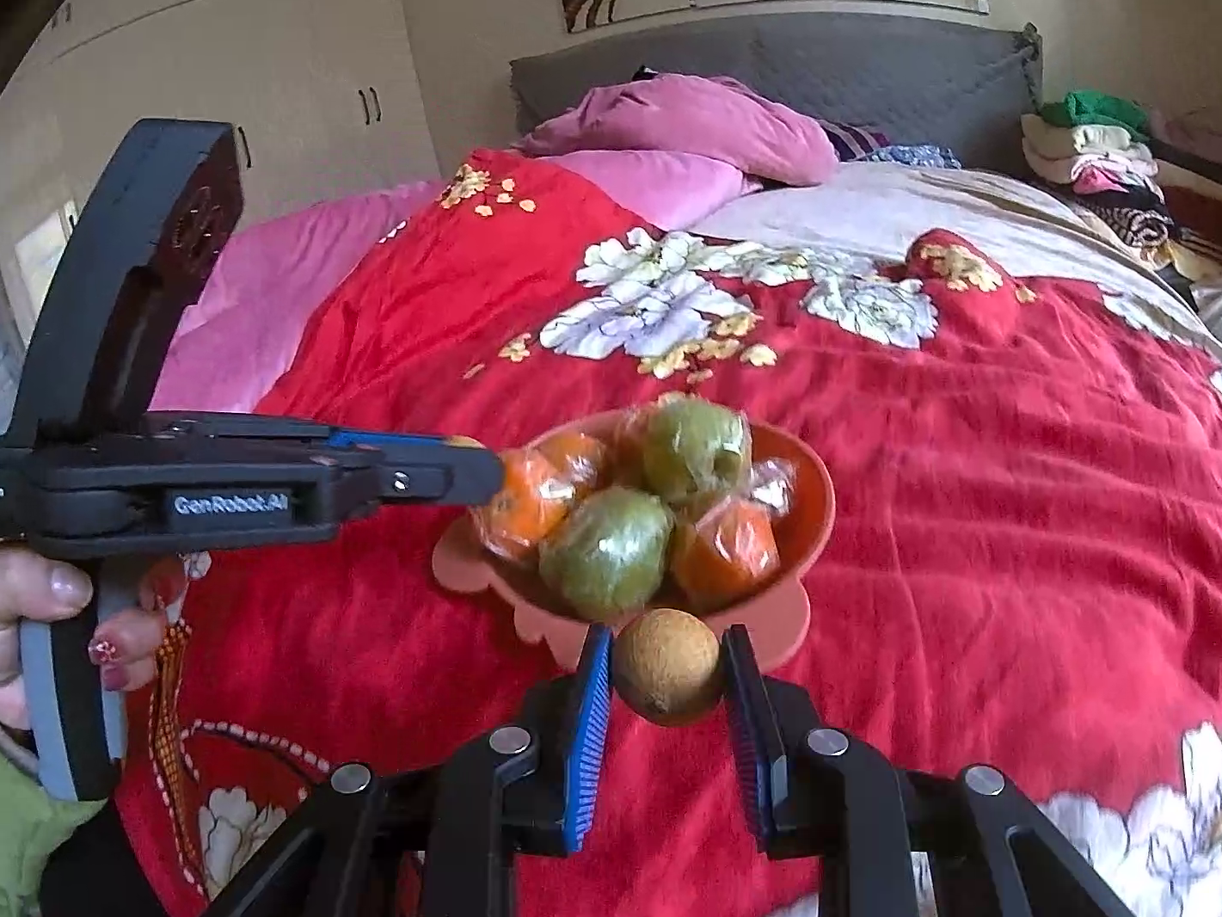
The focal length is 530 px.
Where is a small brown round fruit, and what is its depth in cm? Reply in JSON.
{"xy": [665, 663], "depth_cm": 10.8}
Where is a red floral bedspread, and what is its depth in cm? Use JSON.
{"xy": [1081, 578], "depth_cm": 15.6}
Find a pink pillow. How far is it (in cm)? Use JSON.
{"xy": [717, 120], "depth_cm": 75.4}
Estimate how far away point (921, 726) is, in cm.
13.4
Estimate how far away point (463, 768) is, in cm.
6.6
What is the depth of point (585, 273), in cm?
49.8
